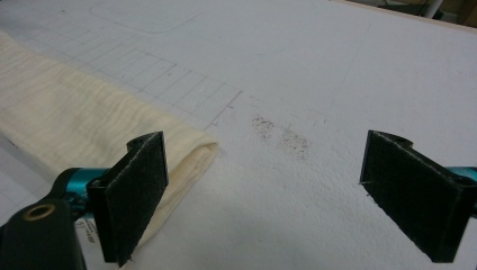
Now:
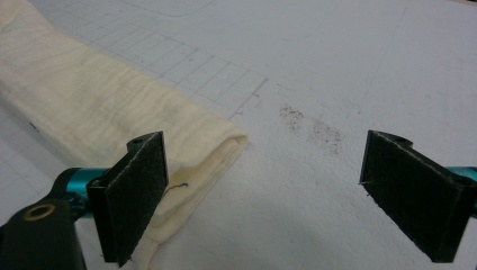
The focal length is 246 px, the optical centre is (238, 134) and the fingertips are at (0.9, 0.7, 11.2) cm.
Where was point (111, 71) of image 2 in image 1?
[88, 88]
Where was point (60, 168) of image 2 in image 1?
[39, 182]
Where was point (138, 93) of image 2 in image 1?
[115, 111]
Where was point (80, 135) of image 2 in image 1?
[60, 152]
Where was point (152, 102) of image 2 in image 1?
[128, 118]
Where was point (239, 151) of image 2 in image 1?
[211, 158]
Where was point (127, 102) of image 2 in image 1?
[105, 121]
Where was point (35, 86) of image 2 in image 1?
[14, 106]
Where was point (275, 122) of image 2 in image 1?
[247, 131]
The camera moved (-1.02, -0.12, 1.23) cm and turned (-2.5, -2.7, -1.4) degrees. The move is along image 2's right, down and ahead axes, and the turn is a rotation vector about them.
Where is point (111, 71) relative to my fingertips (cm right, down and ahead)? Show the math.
In image 1: (88, 88)
Lens distortion: small
Corrected for the turn = (88, 88) rotated by (2.5, 2.7, 1.4) degrees = (103, 75)
Shift in x = 103 - 111 = -8 px, too small to triangulate
Depth by eye ~ 17.7 cm
Right of the camera = (x - centre x) * depth / focal length = (111 - 238) * 17.7 / 246 = -9.1 cm
Down from the camera = (y - centre y) * depth / focal length = (71 - 134) * 17.7 / 246 = -4.5 cm
From the fingertips = (right, down, depth) - fingertips = (-9.1, -4.5, 17.7) - (0.9, 0.7, 11.2) = (-10.0, -5.2, 6.5) cm
Would the fingertips close on that exact spot? no
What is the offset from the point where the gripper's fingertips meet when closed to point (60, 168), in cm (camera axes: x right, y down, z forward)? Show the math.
In image 1: (39, 182)
Lens distortion: small
Corrected for the turn = (39, 182) rotated by (2.5, 2.7, 1.4) degrees = (58, 165)
Shift in y = 165 - 168 = -3 px, too small to triangulate
Depth by eye ~ 15.3 cm
Right of the camera = (x - centre x) * depth / focal length = (60 - 238) * 15.3 / 246 = -11.1 cm
Down from the camera = (y - centre y) * depth / focal length = (168 - 134) * 15.3 / 246 = 2.1 cm
From the fingertips = (right, down, depth) - fingertips = (-11.1, 2.1, 15.3) - (0.9, 0.7, 11.2) = (-12.0, 1.4, 4.1) cm
Would the fingertips close on that exact spot? no
